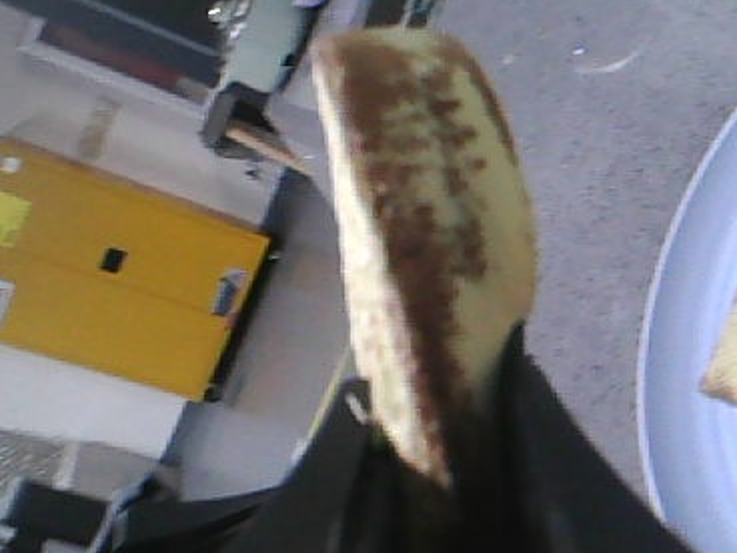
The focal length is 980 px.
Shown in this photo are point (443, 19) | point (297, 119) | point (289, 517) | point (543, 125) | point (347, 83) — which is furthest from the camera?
point (297, 119)

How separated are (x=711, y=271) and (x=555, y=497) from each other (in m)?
0.335

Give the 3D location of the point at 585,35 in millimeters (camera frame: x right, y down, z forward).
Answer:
(143, -158, 631)

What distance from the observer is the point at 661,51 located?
0.525 metres

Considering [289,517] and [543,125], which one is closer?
[289,517]

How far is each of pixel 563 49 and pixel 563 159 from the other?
0.340 feet

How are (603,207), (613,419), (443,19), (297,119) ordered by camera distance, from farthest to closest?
(297,119)
(443,19)
(603,207)
(613,419)

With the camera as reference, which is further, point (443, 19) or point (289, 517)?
point (443, 19)

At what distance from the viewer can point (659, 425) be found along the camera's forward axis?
380 millimetres

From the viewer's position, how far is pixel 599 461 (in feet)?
0.298

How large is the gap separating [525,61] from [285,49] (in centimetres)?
125.9

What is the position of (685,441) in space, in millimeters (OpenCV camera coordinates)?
(120, 62, 374)

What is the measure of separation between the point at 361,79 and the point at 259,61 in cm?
186.5

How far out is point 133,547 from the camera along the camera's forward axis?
360mm

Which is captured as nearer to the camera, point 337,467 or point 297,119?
point 337,467

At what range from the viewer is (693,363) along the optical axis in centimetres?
39.0

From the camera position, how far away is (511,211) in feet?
0.351

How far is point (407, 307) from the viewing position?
0.097m

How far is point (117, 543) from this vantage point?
36.2 cm

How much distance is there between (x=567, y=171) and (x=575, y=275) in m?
0.083

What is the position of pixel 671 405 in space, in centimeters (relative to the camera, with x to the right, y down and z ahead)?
(11.8, 5.0, 38.5)

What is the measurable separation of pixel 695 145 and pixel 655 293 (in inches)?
3.95

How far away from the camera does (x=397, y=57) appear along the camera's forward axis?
10.8 centimetres
